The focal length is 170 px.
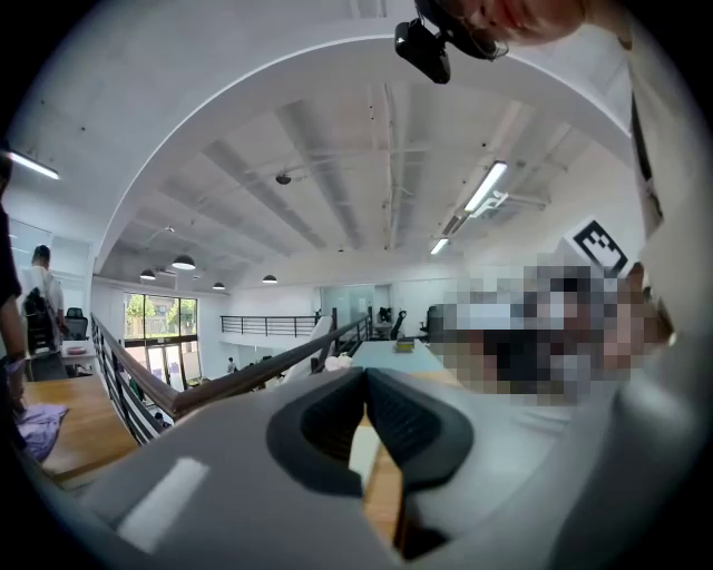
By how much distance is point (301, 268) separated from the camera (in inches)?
247.19

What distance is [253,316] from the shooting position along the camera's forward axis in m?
6.228

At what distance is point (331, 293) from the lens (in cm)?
702.6

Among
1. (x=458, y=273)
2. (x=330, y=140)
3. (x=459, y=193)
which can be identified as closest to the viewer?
(x=330, y=140)

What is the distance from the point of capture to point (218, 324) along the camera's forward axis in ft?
20.449

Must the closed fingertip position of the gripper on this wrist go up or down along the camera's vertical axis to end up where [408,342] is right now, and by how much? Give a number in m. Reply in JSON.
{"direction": "down", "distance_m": 0.559}

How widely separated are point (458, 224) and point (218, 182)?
483.0cm

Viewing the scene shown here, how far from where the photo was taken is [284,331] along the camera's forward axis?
6.076 m

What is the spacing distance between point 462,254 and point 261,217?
22.067 ft

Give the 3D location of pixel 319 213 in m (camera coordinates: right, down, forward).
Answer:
(-1.061, -1.841, 4.005)

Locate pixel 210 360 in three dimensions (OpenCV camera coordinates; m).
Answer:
(-6.583, 3.253, 5.533)

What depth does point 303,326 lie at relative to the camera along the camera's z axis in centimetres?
604.9

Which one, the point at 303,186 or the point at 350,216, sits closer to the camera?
the point at 303,186

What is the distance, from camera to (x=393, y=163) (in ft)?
7.158

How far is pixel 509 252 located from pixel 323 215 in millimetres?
4838

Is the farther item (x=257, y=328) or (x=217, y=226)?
(x=257, y=328)

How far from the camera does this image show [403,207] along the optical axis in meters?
3.625

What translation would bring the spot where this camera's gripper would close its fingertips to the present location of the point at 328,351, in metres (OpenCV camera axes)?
(-0.937, 1.796, 4.410)

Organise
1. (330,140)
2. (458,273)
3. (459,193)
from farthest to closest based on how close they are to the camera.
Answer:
(458,273) > (459,193) > (330,140)

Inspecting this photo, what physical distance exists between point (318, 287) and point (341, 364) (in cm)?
592.1

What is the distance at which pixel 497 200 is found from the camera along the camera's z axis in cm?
209.6

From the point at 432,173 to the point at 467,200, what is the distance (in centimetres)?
77.5

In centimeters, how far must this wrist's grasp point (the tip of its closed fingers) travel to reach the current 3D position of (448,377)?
114.7

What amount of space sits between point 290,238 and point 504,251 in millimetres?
6302

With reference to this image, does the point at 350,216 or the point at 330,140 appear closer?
the point at 330,140

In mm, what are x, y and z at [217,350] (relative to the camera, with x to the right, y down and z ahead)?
(-6472, 2918, 5995)

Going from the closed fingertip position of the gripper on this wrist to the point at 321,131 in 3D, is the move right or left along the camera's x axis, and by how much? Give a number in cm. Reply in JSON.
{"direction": "left", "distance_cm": 54.3}
